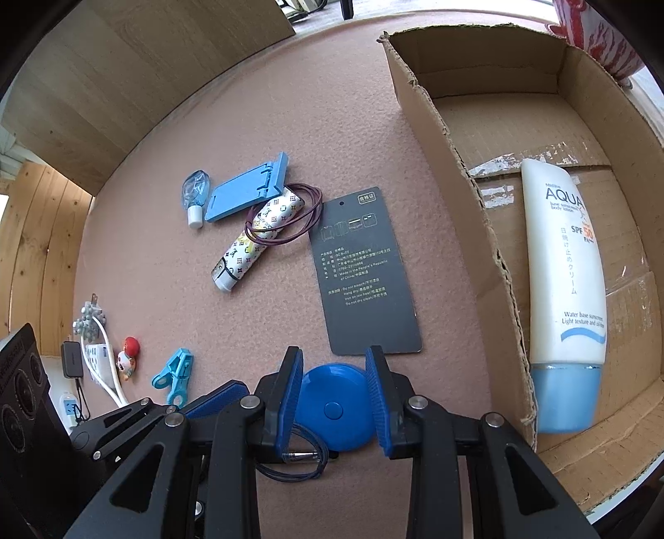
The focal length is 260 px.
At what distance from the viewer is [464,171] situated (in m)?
0.069

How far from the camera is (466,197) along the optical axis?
0.078m

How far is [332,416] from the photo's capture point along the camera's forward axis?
0.396 feet

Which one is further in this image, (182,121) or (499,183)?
(182,121)

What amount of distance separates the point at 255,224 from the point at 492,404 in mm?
178

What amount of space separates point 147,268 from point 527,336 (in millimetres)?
317

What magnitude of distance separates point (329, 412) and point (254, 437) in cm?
6.4

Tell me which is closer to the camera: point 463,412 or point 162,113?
point 463,412

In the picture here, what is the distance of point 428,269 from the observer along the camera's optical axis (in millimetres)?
130

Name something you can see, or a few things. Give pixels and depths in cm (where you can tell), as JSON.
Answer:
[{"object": "blue disc", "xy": [332, 386], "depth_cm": 12.2}, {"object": "sunscreen", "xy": [560, 270]}, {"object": "box", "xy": [419, 125]}]

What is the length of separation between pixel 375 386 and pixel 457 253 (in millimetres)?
83

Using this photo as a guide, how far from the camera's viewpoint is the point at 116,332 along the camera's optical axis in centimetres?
22.9

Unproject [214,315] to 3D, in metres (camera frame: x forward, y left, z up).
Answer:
(0.173, 0.087, -0.020)

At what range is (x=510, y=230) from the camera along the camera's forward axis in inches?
4.46

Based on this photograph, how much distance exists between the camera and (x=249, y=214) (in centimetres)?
16.2

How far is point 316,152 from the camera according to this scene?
0.546 feet

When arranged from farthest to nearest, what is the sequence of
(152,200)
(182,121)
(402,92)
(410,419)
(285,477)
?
(182,121)
(152,200)
(285,477)
(402,92)
(410,419)

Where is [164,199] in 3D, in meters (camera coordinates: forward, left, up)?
(0.227, 0.188, 0.099)
